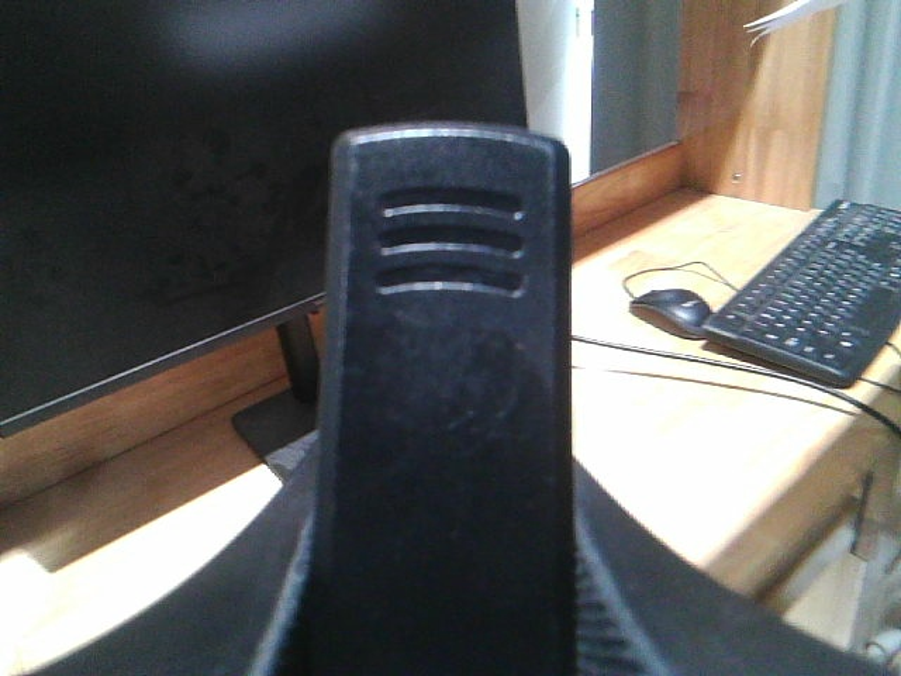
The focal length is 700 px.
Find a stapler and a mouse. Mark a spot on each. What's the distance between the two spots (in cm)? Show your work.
Stapler: at (444, 396), depth ≈ 7.9 cm
Mouse: at (672, 309), depth ≈ 79.9 cm
Offset in the image plane ≈ 27.4 cm
Depth offset = 79.9 - 7.9 = 72.0 cm
Total distance = √(offset in the image plane² + depth offset²) = √(27.4² + 72.0²) = 77.0 cm
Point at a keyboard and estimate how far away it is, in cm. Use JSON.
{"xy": [824, 289], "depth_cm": 78.8}
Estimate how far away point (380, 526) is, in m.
0.076
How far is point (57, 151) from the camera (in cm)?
46.7
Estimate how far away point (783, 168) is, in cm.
109.2
